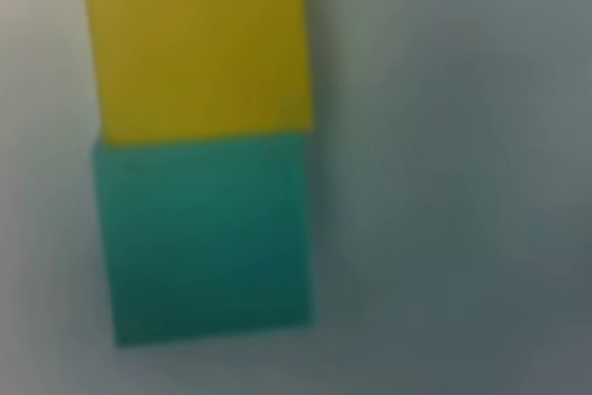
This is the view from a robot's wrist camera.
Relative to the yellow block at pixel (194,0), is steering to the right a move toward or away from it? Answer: away from
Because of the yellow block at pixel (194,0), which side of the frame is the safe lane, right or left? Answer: right
